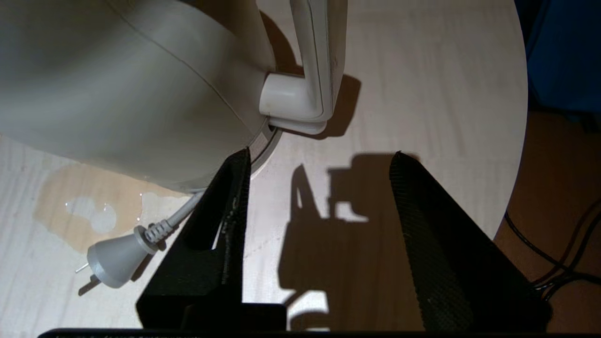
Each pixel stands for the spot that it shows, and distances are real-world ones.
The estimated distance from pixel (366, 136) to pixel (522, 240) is 417mm.
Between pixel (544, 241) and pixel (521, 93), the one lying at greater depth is pixel (544, 241).
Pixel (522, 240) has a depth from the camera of 480mm.
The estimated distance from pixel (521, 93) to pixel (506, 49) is 38mm.
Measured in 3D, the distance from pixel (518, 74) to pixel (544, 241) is 385mm.
